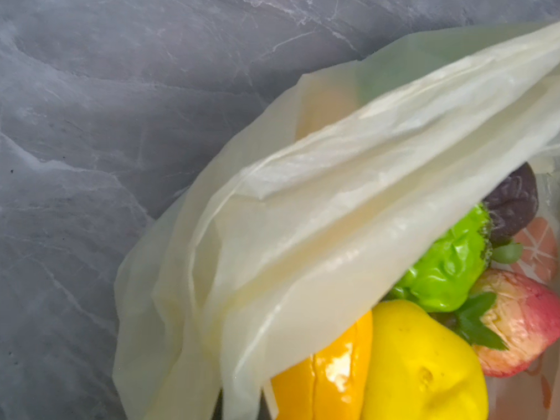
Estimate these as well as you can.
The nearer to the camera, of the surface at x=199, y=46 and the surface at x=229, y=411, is the surface at x=229, y=411.
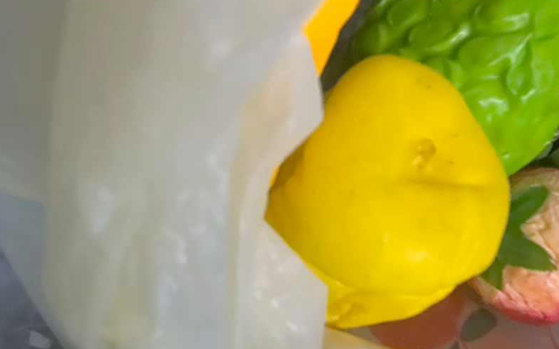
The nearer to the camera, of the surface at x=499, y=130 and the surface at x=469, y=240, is the surface at x=469, y=240.
